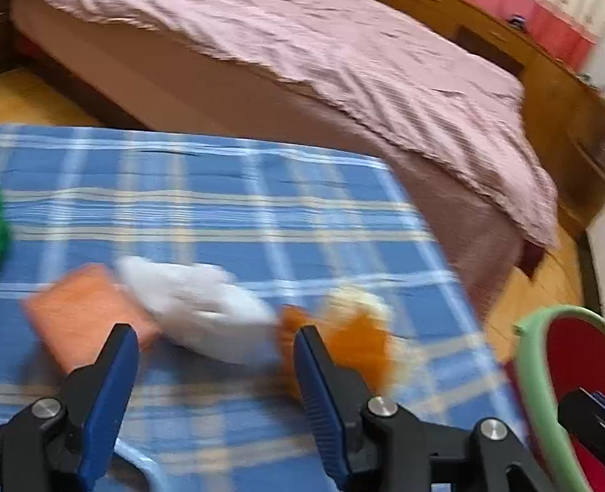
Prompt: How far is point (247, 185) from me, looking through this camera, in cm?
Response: approx. 31.8 cm

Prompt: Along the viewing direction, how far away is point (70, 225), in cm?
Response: approx. 22.6 cm

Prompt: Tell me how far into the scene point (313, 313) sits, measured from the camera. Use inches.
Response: approx. 10.1 in

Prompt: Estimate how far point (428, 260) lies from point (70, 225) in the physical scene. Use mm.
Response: approx. 294 mm

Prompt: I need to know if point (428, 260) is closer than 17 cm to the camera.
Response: nope

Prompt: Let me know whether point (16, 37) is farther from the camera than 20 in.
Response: yep

